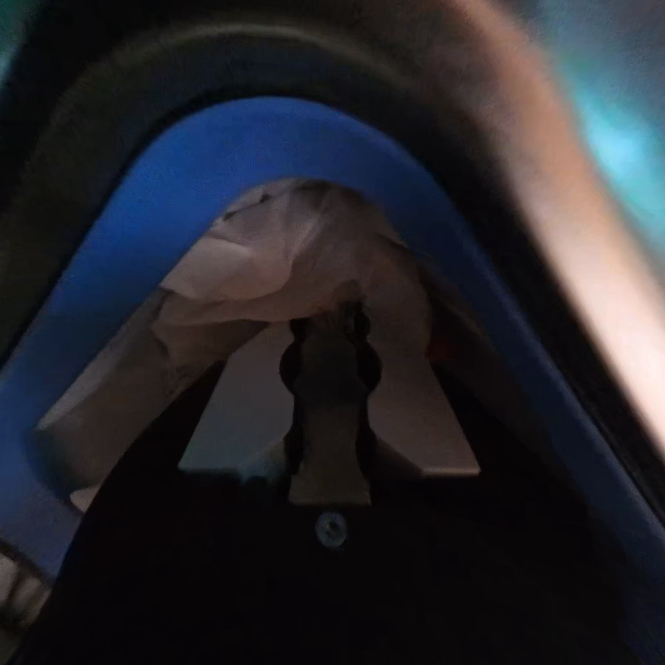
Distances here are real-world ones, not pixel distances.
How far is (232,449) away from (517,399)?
91 millimetres

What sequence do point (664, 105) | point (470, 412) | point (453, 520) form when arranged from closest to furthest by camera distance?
point (664, 105)
point (453, 520)
point (470, 412)

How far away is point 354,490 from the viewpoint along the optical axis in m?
0.13

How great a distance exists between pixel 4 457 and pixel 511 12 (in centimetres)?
17.0

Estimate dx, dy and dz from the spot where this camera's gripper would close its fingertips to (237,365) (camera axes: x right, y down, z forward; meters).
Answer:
(-0.032, 0.025, -0.060)

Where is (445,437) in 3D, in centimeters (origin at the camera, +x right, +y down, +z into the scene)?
(2.8, 2.6, 7.0)

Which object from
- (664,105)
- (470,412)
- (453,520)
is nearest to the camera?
(664,105)

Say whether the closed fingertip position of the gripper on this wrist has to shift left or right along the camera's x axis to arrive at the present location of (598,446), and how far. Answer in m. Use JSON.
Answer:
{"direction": "right", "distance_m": 0.044}

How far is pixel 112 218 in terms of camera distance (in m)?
0.05

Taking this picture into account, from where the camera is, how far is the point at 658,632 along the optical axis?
66mm

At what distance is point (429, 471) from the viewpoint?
0.06 metres

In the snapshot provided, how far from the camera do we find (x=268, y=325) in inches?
4.56

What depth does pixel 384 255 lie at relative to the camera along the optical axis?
0.11 m

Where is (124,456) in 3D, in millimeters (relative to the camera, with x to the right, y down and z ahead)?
(-49, 29, 65)

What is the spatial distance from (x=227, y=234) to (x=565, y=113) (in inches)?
3.36

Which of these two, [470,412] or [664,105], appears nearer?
[664,105]

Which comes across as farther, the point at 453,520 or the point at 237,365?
the point at 237,365

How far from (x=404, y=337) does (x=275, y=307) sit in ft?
0.17

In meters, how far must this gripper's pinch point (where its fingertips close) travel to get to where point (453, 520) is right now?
0.12

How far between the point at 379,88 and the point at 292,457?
0.08 meters

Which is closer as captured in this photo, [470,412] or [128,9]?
[128,9]

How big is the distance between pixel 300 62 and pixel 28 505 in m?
0.17

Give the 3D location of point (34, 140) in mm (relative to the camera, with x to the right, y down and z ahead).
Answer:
(-42, -27, 40)

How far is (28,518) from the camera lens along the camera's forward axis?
0.349 feet

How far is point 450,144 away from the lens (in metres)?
0.04

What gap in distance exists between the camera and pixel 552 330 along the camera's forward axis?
4.0 cm

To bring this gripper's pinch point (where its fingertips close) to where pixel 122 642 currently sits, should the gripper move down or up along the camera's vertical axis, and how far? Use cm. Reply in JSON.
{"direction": "down", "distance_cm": 5.7}
